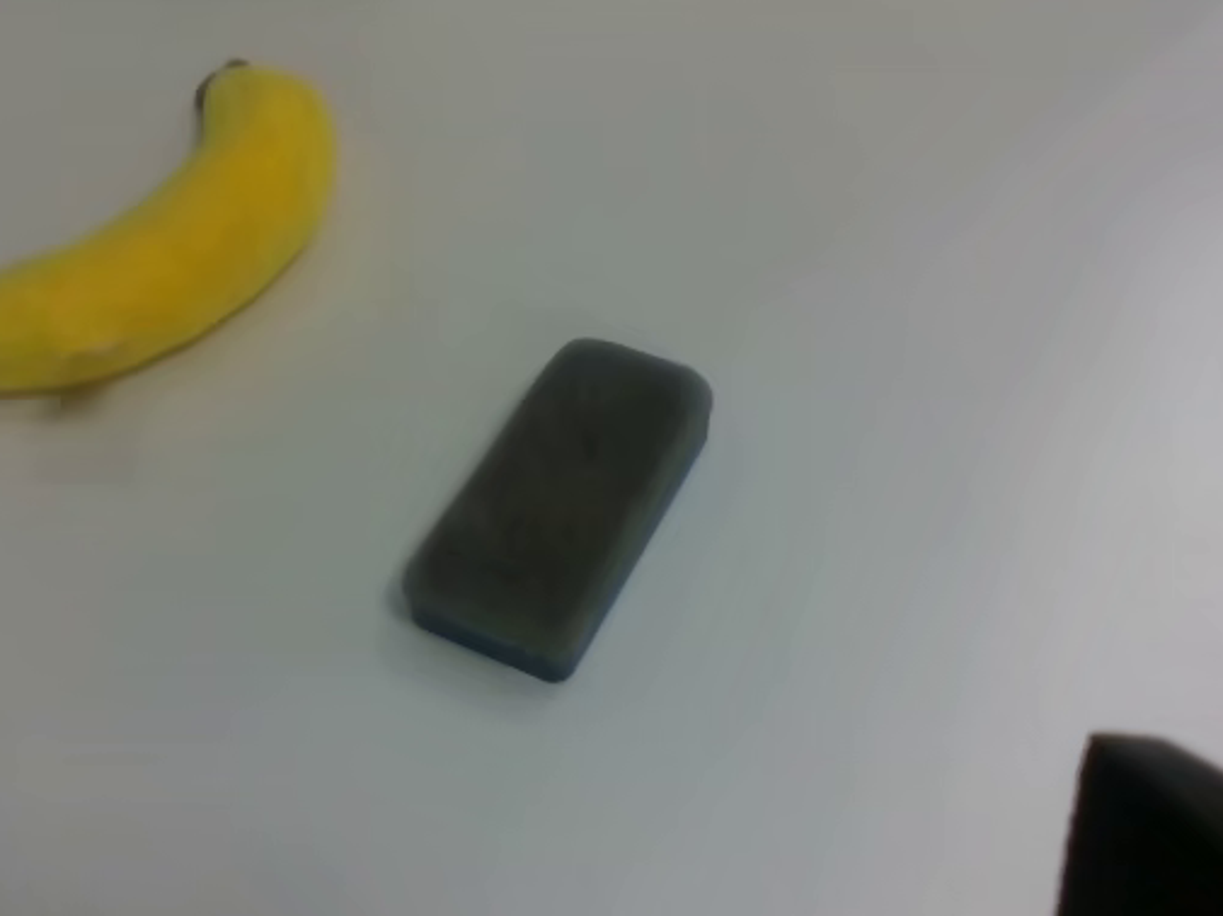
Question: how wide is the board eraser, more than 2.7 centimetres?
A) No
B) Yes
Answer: B) Yes

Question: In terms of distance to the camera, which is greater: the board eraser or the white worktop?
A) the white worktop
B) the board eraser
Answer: A) the white worktop

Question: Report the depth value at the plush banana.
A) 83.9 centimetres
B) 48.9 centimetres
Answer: B) 48.9 centimetres

